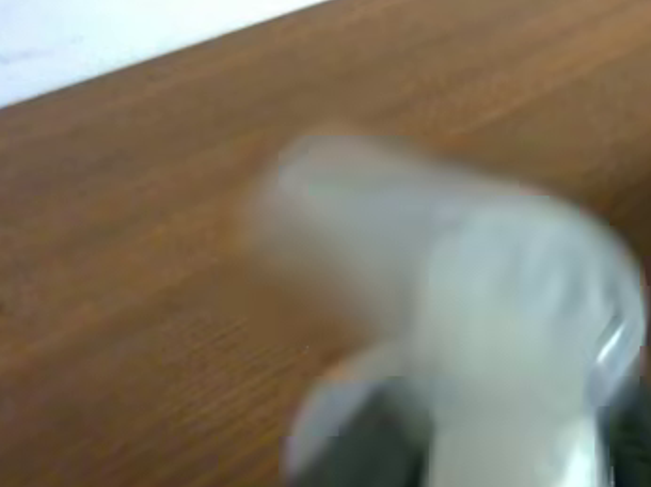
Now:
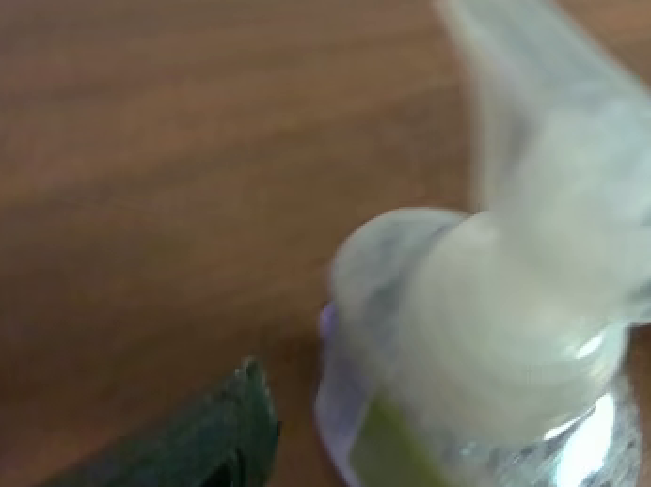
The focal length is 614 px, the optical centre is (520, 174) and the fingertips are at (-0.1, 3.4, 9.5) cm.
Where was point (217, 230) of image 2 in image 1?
[225, 348]
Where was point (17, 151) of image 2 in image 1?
[29, 312]
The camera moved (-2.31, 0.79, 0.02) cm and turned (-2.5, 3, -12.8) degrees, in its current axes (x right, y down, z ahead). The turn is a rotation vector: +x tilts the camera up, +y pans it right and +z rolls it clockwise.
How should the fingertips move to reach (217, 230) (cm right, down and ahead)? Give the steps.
In image 1: (225, 348)
Lens distortion: small
With the camera's turn undone = (225, 348) rotated by (2.5, -3, 12.8) degrees = (158, 250)
Parallax in x = 158 - 217 = -59 px
Pixels from centre = 158 - 520 = -362 px
Depth = (focal length × move right - pixels from centre × move ahead) / parallax = (614 × (-2.31) - (-362) × 0.02) / (-59) = (-1418.34 - (-7.24)) / (-59) = -1411.1 / (-59) = 23.9 cm
Right of the camera = (x - centre x) × depth / focal length = (217 - 520) × 23.9 / 614 = -11.8 cm
Down from the camera = (y - centre y) × depth / focal length = (230 - 174) × 23.9 / 614 = 2.2 cm
From the fingertips = (right, down, depth) - fingertips = (-11.8, 2.2, 23.9) - (-0.1, 3.4, 9.5) = (-11.7, -1.2, 14.4) cm
Between the fingers? no
